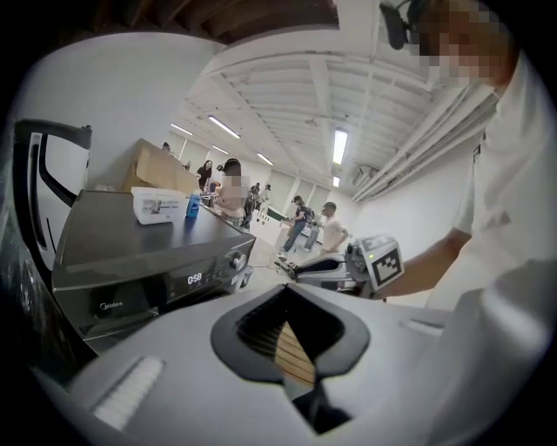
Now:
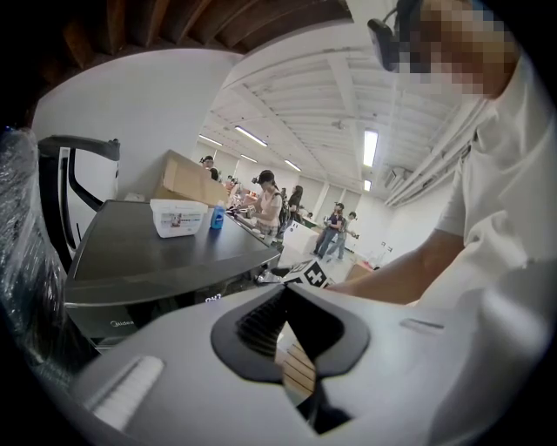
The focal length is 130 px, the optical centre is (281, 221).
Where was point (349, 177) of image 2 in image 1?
[319, 173]
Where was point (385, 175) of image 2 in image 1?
[353, 172]
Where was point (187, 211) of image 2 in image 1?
[167, 198]
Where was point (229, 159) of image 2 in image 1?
[199, 150]
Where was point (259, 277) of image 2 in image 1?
[235, 260]
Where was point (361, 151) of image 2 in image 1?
[331, 149]
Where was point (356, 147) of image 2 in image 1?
[326, 145]
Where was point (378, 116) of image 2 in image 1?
[349, 117]
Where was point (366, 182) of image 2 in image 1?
[335, 178]
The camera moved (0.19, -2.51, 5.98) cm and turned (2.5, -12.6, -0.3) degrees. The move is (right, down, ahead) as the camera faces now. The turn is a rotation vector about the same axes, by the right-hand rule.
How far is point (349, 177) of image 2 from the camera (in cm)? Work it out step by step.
In image 1: (319, 173)
Lens distortion: too large to triangulate
Depth ≈ 413.5 cm
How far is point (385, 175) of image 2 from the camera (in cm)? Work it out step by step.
In image 1: (353, 172)
Lens distortion: too large to triangulate
Depth ≈ 284.8 cm
